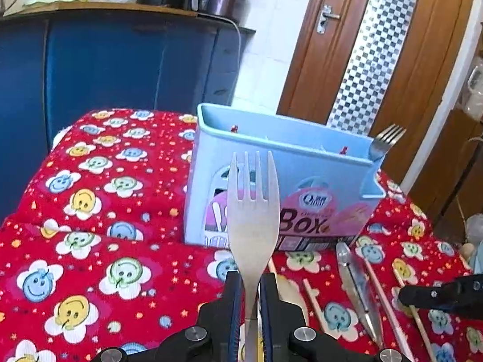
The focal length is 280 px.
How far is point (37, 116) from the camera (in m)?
0.477
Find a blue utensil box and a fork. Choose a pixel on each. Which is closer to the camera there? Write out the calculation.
Blue utensil box: at (329, 192), depth ≈ 22.6 cm
Fork: at (253, 220), depth ≈ 12.4 cm
Compare the depths: 12.4 < 22.6
Closer to the camera: fork
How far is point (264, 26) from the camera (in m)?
1.330
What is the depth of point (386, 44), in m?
1.169
